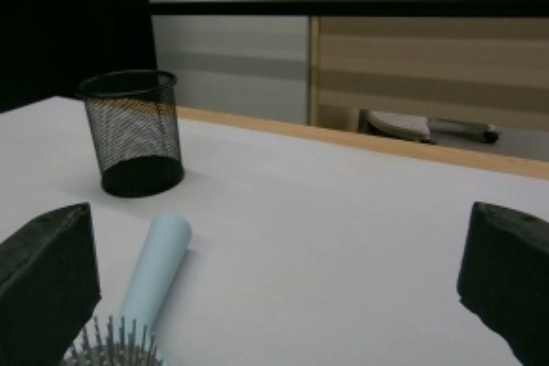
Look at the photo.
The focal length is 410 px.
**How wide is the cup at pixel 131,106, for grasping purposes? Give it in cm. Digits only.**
7.5

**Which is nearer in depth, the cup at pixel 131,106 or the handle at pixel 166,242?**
handle

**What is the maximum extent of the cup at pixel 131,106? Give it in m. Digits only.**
0.123

